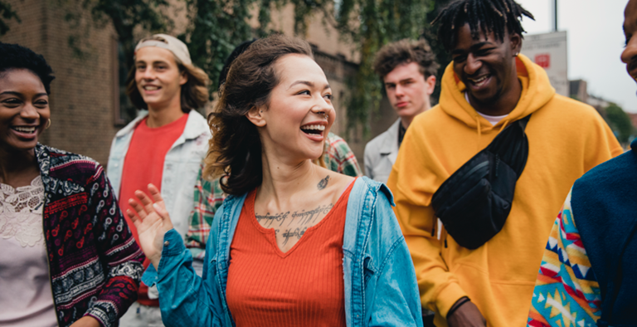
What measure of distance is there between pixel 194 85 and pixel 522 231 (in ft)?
9.00

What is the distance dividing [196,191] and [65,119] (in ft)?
30.2

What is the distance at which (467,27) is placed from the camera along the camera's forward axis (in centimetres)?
212

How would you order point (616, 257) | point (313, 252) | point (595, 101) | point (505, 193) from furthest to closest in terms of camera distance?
point (595, 101) → point (505, 193) → point (313, 252) → point (616, 257)

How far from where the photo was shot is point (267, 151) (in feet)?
6.35

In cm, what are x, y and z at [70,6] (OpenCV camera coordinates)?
(-582, -369, 975)

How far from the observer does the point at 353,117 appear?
11.1 m

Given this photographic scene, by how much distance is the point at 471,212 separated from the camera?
1951 mm

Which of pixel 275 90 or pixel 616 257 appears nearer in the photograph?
pixel 616 257

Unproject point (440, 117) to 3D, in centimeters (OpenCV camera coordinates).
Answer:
(67, -25, 227)

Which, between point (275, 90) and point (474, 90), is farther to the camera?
point (474, 90)

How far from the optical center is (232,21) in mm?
5902

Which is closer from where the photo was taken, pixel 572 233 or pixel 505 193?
pixel 572 233

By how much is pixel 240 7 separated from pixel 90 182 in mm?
4555

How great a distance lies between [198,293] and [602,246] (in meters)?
1.49

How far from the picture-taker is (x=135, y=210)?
6.42 feet

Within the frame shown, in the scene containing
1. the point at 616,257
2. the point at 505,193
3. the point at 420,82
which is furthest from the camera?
the point at 420,82

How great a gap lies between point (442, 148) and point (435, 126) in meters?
0.14

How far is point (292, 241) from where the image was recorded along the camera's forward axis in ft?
5.50

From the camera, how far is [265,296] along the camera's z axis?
1.55m

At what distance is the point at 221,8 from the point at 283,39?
442 centimetres

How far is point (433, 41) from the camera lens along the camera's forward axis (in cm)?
1030

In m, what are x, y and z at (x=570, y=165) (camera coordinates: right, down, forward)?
(1.16, 0.01, 1.92)
